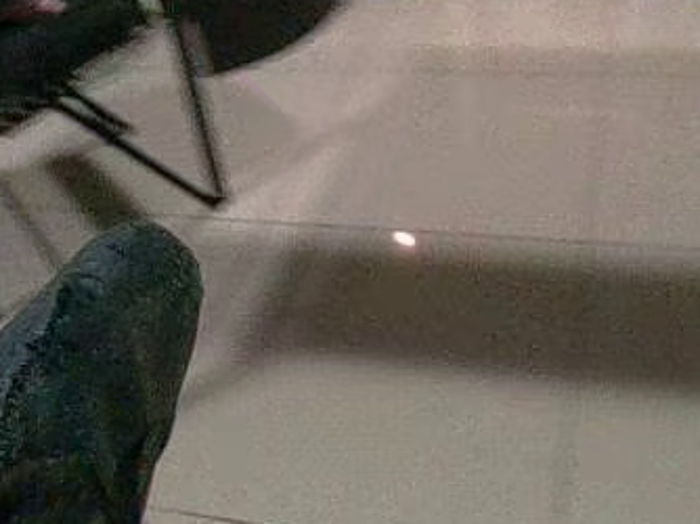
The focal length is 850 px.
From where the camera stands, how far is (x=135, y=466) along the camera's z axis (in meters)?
0.081

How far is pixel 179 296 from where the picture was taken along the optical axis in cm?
9.7

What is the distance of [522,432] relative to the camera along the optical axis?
3.276 feet

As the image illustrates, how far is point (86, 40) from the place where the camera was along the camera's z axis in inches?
44.47

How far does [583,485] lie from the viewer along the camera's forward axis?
0.940m

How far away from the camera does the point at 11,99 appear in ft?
3.216

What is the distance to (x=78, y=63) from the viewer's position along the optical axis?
1126 millimetres

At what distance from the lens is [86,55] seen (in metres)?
1.146
